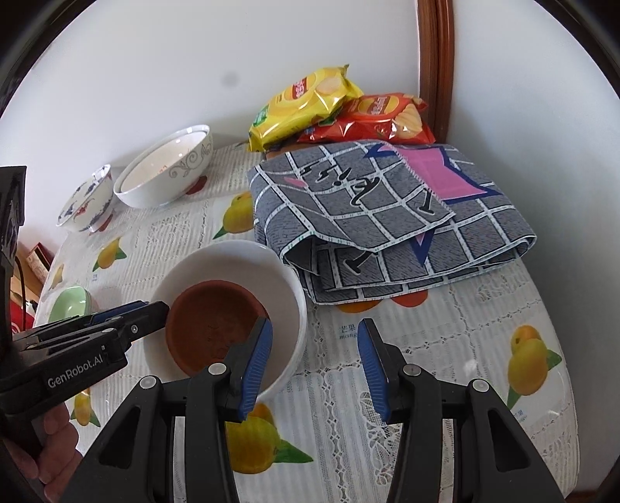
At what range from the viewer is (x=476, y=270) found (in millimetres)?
179

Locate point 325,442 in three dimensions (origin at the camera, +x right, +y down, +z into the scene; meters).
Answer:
(0.008, 0.126, 0.134)

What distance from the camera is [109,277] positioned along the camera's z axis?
0.254 metres

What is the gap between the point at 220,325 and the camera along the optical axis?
148 mm

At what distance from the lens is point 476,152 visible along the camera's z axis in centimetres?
34.4

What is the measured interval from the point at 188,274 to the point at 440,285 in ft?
0.691

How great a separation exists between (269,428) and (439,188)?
0.263 m

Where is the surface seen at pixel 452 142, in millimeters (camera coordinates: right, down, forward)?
(296, -261, 404)

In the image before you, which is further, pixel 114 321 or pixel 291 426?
pixel 291 426

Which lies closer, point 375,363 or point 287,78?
point 375,363

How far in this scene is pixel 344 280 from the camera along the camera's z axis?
0.589ft

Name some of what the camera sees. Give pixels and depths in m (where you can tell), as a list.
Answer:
- large white bowl [166, 174]: 0.259 m
- folded grey checked cloth [387, 216]: 0.203 m
- small brown clay bowl [213, 321]: 0.149 m
- blue-patterned bowl [87, 201]

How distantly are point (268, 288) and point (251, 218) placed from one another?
134mm

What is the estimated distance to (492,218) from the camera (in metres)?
0.172

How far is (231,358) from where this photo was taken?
82mm

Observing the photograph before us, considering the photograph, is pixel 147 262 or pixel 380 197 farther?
pixel 147 262

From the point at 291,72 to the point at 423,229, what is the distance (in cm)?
38.4

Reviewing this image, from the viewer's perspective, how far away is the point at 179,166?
10.52 inches
